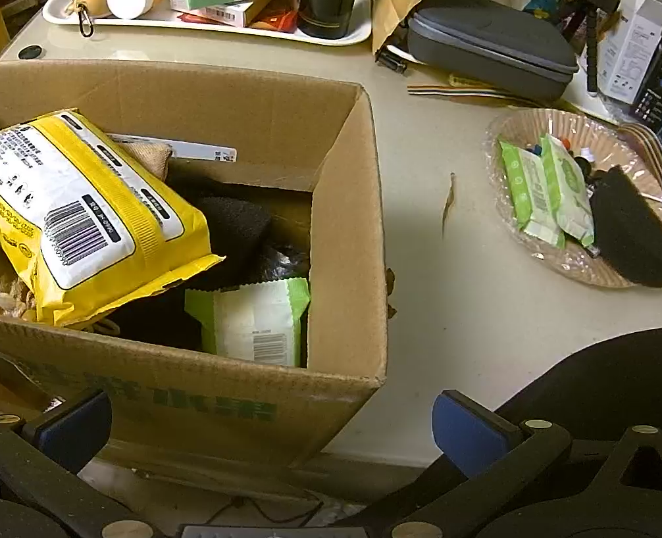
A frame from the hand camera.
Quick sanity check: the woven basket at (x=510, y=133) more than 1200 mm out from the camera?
no
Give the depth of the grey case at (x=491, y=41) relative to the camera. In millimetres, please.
482 mm
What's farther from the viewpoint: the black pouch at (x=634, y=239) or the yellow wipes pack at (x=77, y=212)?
the black pouch
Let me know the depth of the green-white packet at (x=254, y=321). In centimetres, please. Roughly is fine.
26 cm
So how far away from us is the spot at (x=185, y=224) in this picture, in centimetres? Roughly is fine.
21 cm
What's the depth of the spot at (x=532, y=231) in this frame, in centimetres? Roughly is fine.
42 cm
